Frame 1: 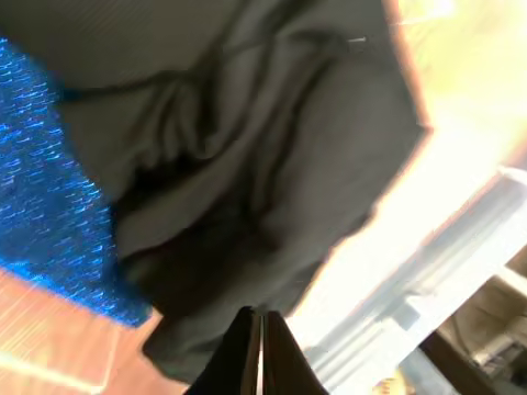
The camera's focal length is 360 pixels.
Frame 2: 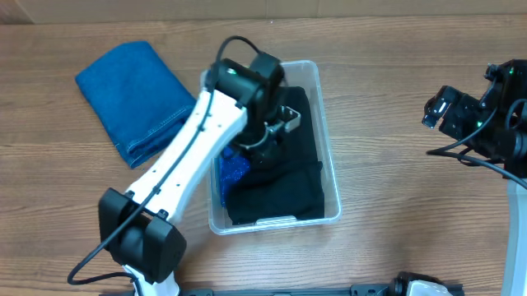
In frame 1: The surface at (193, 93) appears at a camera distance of 15 cm.
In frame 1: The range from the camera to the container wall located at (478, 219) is 33 cm.
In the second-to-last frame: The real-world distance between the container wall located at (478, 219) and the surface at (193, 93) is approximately 30 cm.
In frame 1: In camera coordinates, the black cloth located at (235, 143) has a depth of 16 cm.
